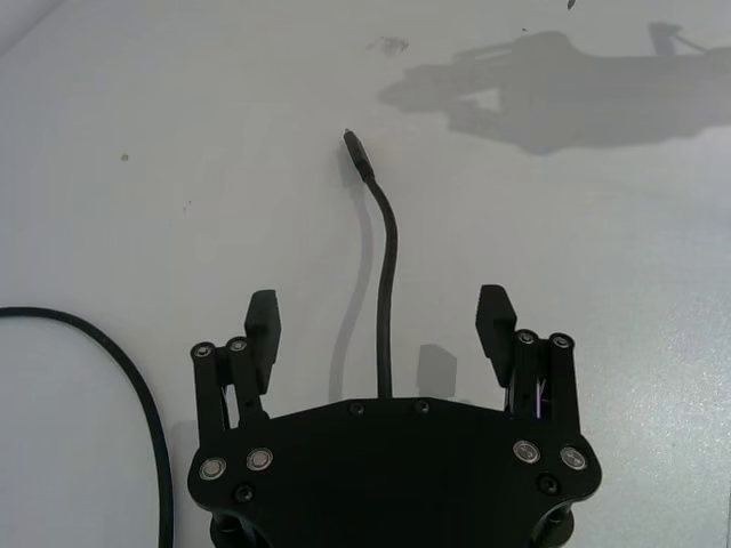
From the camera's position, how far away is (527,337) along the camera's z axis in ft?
0.473

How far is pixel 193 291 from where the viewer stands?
0.215m

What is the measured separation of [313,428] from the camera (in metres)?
0.105

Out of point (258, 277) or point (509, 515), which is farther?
point (258, 277)

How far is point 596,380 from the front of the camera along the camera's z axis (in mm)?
179

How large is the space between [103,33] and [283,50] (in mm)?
140

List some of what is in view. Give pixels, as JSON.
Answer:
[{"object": "data cable", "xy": [390, 241]}]

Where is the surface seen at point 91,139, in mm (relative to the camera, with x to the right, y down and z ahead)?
(-164, -82, 268)

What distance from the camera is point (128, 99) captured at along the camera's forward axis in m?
0.279

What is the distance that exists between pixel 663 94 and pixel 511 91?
78 millimetres

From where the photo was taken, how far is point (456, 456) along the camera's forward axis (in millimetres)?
97

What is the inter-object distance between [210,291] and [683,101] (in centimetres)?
26.0

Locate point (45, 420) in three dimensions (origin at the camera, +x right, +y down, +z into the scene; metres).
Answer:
(-0.138, 0.063, 0.192)

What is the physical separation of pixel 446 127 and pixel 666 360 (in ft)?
0.496

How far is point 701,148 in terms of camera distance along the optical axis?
0.219 metres

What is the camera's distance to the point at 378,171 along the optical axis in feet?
0.768

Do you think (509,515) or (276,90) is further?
(276,90)

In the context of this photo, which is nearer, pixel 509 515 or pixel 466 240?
pixel 509 515
